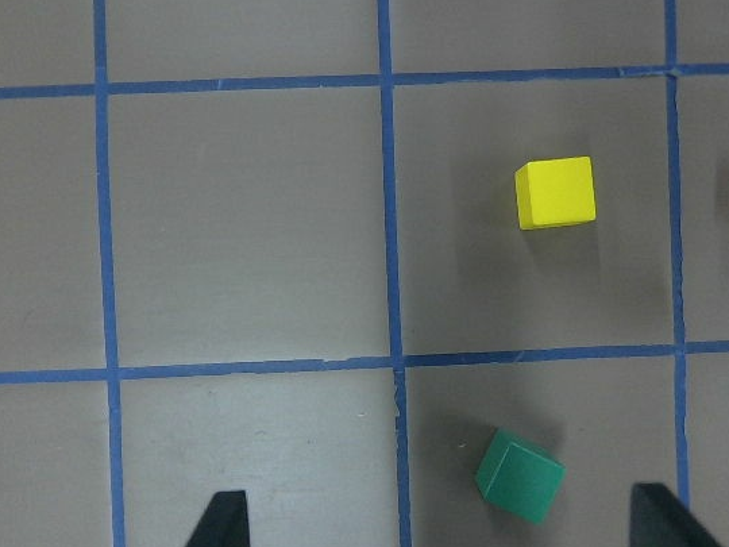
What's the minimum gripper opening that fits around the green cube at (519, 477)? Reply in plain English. I'd estimate 5.9 centimetres.
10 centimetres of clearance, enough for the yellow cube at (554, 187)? Yes
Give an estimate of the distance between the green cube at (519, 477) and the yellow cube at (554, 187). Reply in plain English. ~22.4 centimetres
